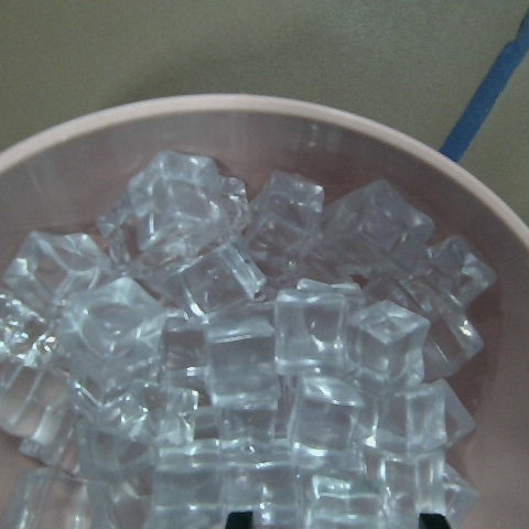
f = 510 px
How wide does the hand have to open to take the ice seen at x=52, y=267?
approximately 2.8 cm

What's the depth of the ice seen at x=52, y=267 in this frame?
approximately 15.7 cm

